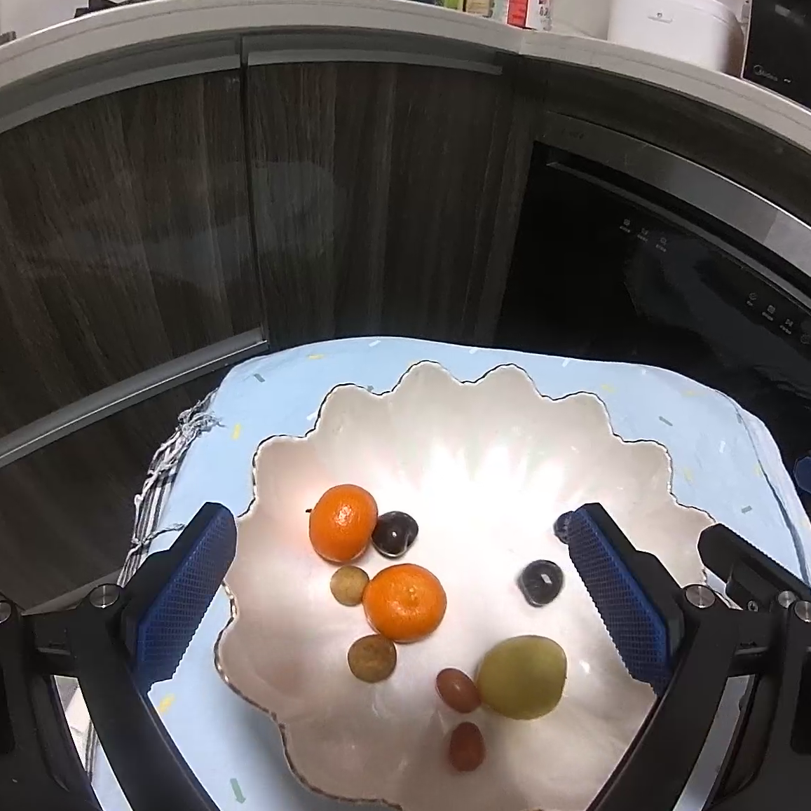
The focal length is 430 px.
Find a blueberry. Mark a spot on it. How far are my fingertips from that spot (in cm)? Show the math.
Where the fingertips would meet: pixel (397, 499), depth ~ 13.1 cm
Blueberry: pixel (392, 535), depth ~ 24.1 cm
Forward = object depth - fingertip depth = 24.1 - 13.1 = 11.0 cm
Right of the fingertips ~ -0.3 cm
Down from the fingertips ~ 5.2 cm
Total distance = sqrt(forward**2 + right**2 + down**2) = sqrt(11.0**2 + (-0.3)**2 + 5.2**2) = 12.2 cm
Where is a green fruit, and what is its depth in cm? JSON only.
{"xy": [521, 677], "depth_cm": 16.2}
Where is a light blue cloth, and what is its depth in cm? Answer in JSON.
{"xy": [727, 465], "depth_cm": 31.3}
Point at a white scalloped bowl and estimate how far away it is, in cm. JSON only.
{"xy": [486, 459], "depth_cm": 29.6}
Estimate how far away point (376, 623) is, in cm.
19.9
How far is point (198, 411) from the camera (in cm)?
33.3
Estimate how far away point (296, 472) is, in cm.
24.4
